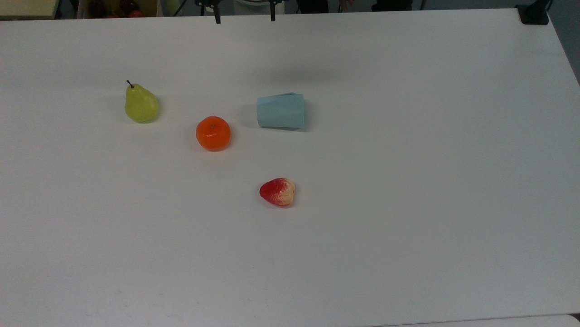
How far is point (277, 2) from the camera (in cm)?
65.9
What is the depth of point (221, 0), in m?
0.64
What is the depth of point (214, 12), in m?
0.67
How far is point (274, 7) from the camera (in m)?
0.67
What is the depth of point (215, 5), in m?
0.65
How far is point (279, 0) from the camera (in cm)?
65.6
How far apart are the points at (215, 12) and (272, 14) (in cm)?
9.4
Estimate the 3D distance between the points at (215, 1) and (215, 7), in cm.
1.8
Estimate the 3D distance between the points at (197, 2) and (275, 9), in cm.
12.7
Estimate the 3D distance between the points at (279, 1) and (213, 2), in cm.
10.7
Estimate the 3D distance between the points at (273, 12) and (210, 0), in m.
0.10
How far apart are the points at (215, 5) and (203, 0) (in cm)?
2.0
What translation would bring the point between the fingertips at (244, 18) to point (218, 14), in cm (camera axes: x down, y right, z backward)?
0.0, -4.3, 1.6
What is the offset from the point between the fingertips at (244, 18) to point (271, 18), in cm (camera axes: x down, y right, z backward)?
0.4, 4.6, 1.0
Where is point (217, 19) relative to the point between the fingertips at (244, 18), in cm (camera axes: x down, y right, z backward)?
0.8, -4.5, 1.6
